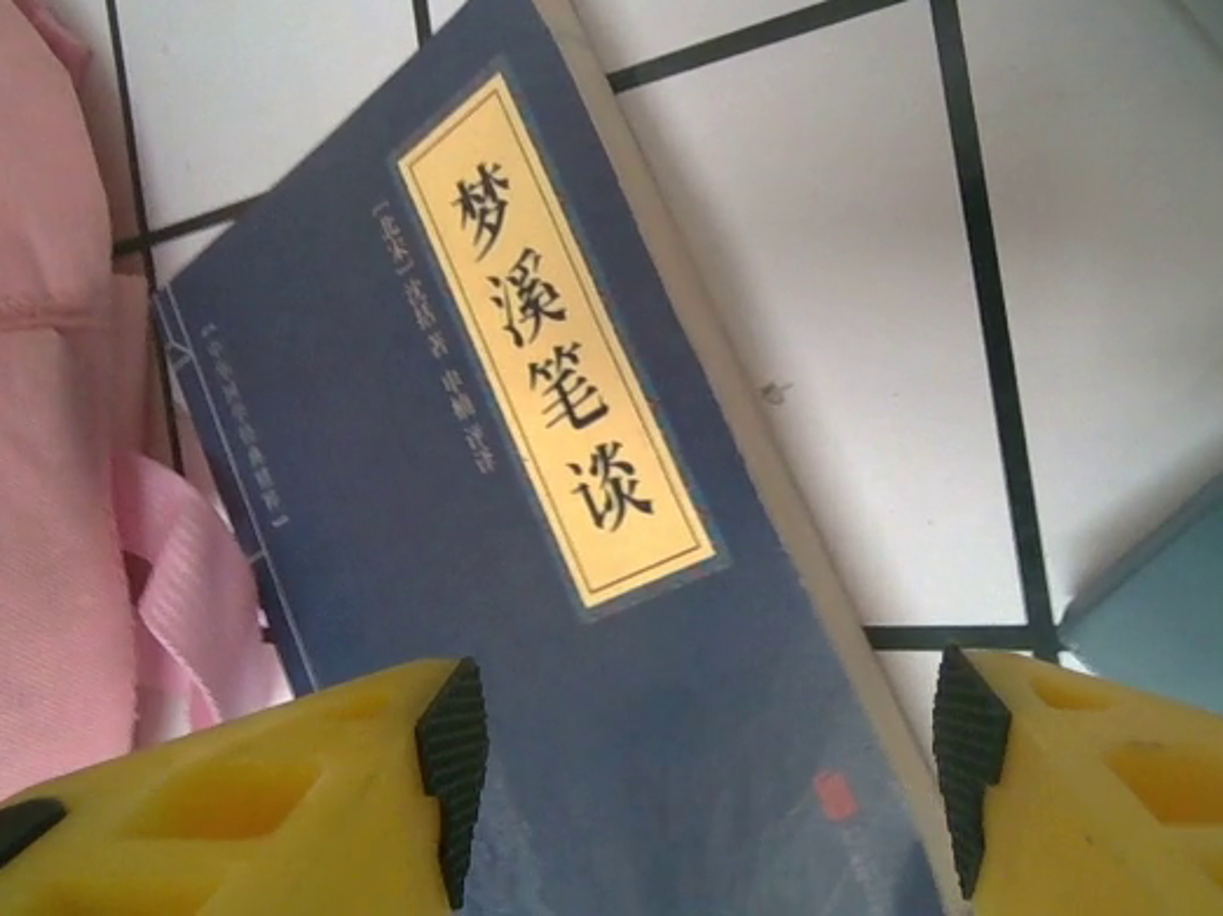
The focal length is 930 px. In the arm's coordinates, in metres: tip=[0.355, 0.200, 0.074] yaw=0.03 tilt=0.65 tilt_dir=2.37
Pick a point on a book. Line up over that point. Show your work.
Book: pixel (458, 497)
Spot straight below the gripper: (889, 571)
Error right in the picture ~ -0.079 m
Error up in the picture ~ 0.009 m
Picture right, in the arm's axes = (cos(yaw), sin(yaw)) = (cos(0.03), sin(0.03)) = (1.000, 0.030)
Picture up, in the arm's axes = (-sin(yaw), cos(yaw)) = (-0.030, 1.000)
Move = error right * picture right + error up * picture up = -0.079 * (1.000, 0.030) + 0.009 * (-0.030, 1.000) = (-0.079, 0.007) m
New position = tip + move = (0.355, 0.200) + (-0.079, 0.007) = (0.276, 0.207) m
Distance to move = sqrt((-0.079)**2 + 0.007**2) = 0.079 m
Lined up already (within 0.02 m)? 0.079 >= 0.02, so no
